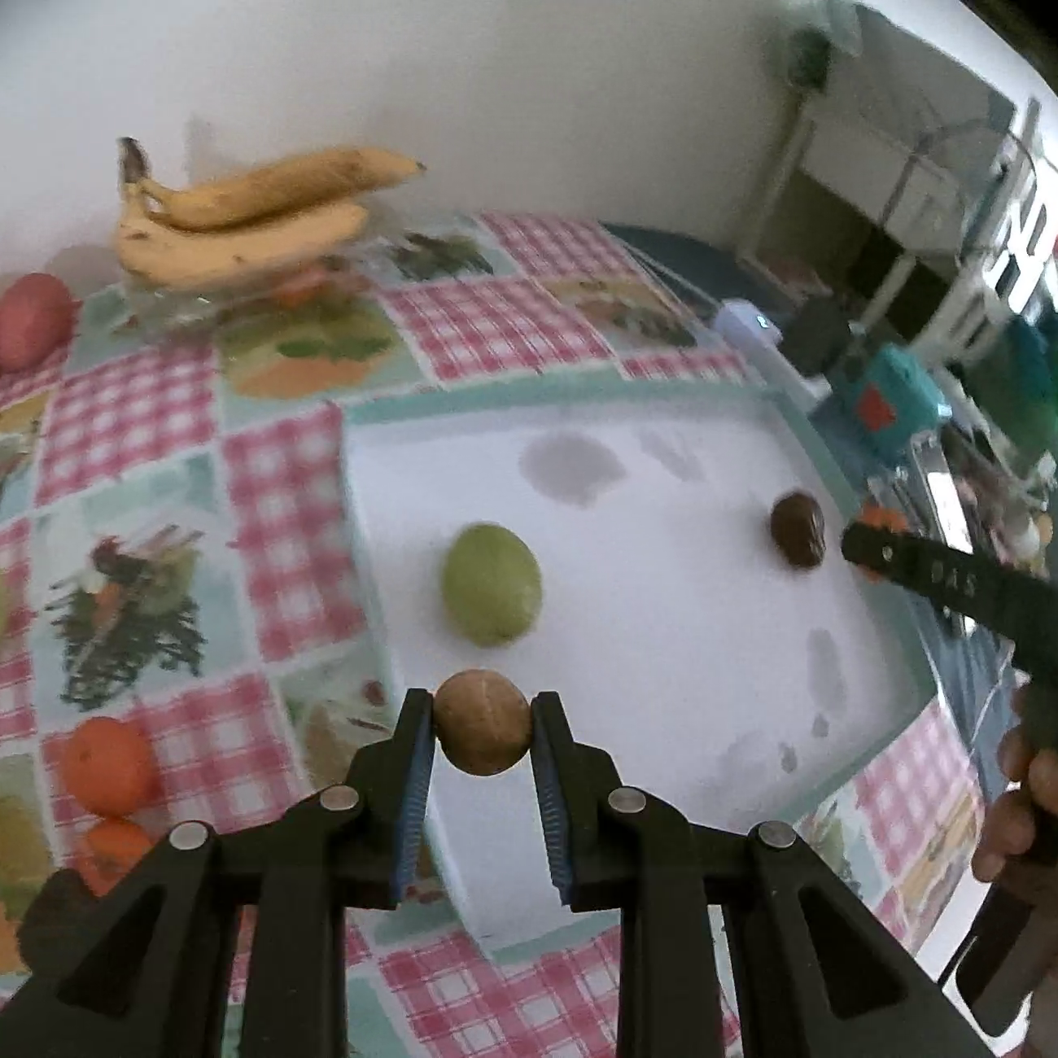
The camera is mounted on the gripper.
Q1. I need to know which is nearer the camera, the tray or the green fruit located at (x=491, y=589).
A1. It looks like the green fruit is nearer.

Q2. Identify whichever of the orange located at (x=107, y=762) and the small brown fruit located at (x=483, y=714) lies farther from the camera.
A2. The orange, by depth.

Q3. I'd like to know the width of the green fruit located at (x=491, y=589). I need it in cm.
A3. I'd say 3.8 cm.

